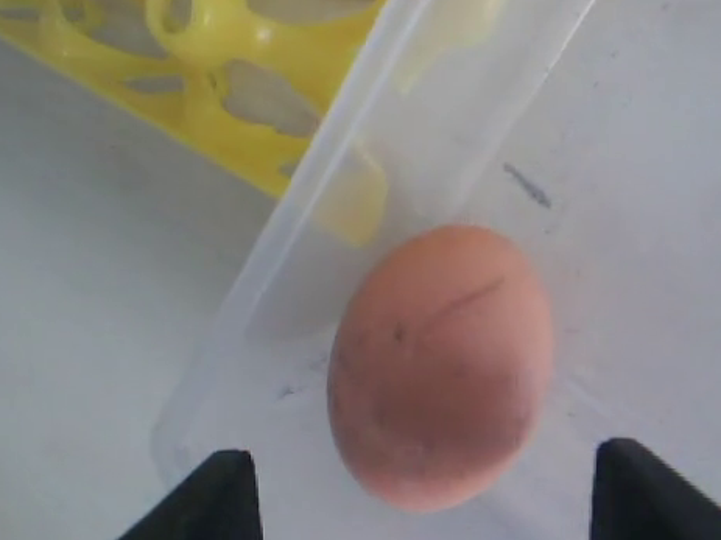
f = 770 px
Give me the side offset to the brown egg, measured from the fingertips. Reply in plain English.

Close to 0.4 centimetres to the right.

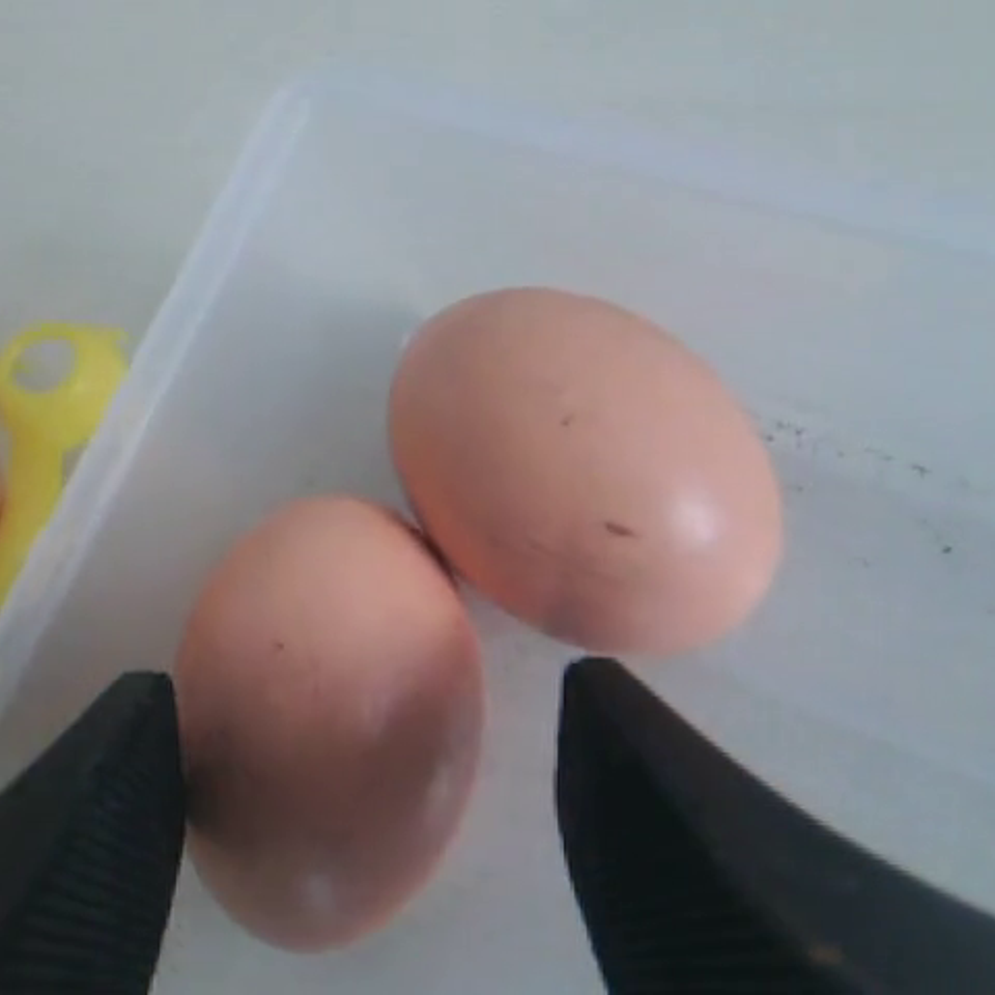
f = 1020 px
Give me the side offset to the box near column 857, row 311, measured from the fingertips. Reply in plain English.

Close to 8.0 centimetres to the right.

